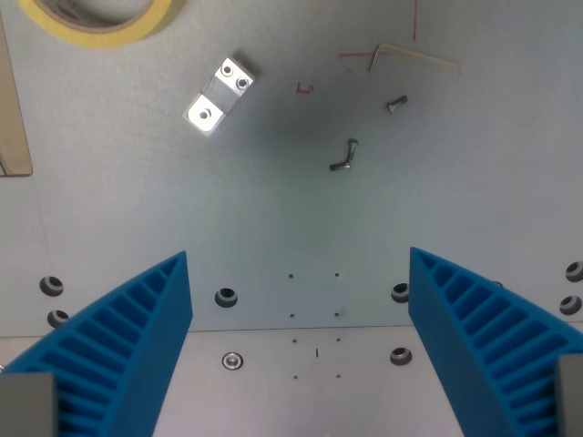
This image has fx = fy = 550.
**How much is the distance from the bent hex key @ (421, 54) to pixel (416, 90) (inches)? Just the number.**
0.7

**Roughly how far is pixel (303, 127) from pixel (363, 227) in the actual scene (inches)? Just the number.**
2.7

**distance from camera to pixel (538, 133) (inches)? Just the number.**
11.9

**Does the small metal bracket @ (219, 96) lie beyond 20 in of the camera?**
No.

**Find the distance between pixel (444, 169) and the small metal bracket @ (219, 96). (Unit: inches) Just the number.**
5.1

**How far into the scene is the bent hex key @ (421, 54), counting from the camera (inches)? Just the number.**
11.1

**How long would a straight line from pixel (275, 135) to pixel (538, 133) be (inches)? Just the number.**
5.6

